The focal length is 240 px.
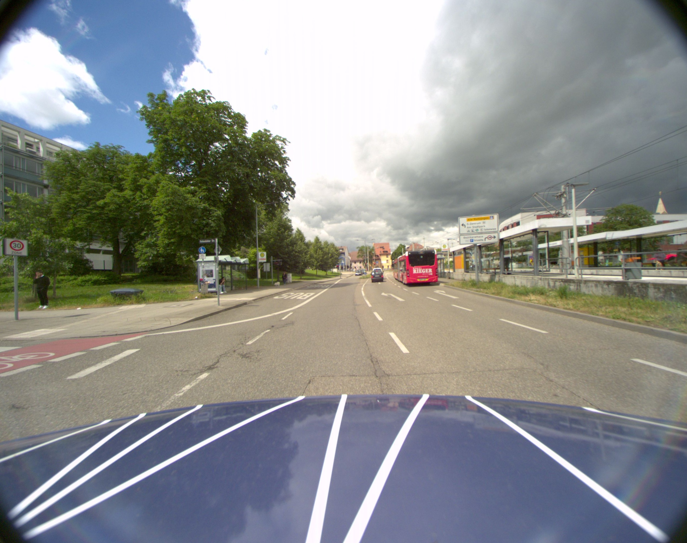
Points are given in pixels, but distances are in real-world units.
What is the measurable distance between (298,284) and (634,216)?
1540 inches

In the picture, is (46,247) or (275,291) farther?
(275,291)

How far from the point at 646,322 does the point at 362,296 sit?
497 inches

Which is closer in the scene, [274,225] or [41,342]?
[41,342]

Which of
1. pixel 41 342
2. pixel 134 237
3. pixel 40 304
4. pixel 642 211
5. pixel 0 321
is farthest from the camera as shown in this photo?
pixel 642 211

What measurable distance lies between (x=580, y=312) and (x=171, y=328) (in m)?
12.8

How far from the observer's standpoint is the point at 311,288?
25.7 meters

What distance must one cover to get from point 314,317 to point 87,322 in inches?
330

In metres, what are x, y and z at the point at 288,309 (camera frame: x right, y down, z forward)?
(-2.78, 1.73, 11.89)

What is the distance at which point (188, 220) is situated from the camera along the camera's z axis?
18.4m

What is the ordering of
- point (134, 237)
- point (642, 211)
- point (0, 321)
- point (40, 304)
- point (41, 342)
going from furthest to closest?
point (642, 211) > point (134, 237) > point (40, 304) > point (0, 321) > point (41, 342)

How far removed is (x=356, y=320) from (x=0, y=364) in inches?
333

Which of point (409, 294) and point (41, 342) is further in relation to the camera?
point (409, 294)

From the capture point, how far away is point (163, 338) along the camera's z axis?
22.8 ft

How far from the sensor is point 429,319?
8337mm

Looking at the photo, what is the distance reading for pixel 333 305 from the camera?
41.5ft

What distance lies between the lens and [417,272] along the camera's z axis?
19850 millimetres

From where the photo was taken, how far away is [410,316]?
8.95 meters

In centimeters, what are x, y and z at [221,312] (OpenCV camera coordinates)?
(-534, 165, 1047)

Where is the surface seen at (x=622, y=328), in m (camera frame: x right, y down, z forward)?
(6.54, 1.29, 5.69)

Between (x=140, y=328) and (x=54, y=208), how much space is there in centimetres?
2615

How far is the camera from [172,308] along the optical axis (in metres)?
11.6

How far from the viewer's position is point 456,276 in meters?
25.8
